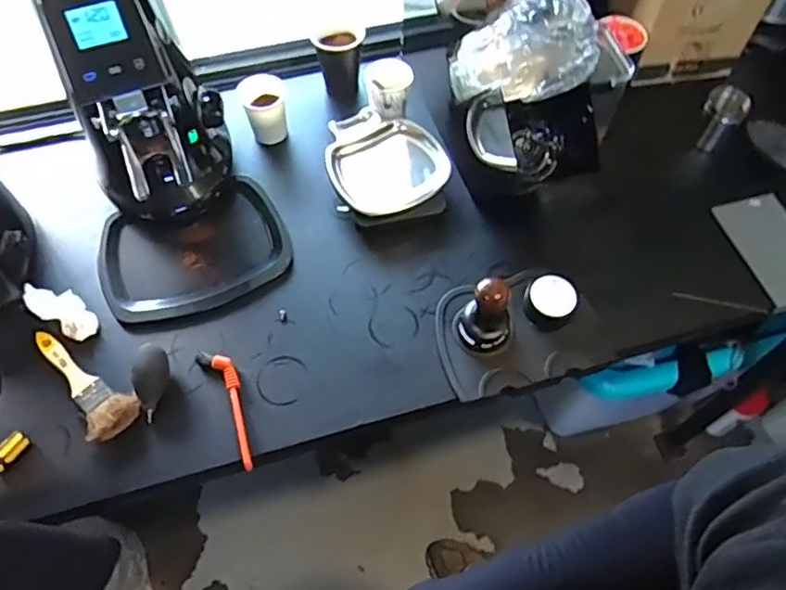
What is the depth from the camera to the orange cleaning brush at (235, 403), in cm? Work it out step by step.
Opposite edges: (200, 351), (253, 469)
Physical size across the line of sight ≈ 14.9 cm
Size in pixels = sqrt((253 - 200)^2 + (469 - 351)^2) = 129 px
Focal length ≈ 610 px
Depth = focal length * physical size / size in pixels = 610 * 14.9 / 129 = 70.5 cm
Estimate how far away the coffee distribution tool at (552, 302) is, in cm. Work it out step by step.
Opposite edges: (551, 273), (551, 331)
Physical size across the line of sight ≈ 7.1 cm
Size in pixels = 331 - 273 = 58 px
Depth = focal length * physical size / size in pixels = 610 * 7.1 / 58 = 74.7 cm
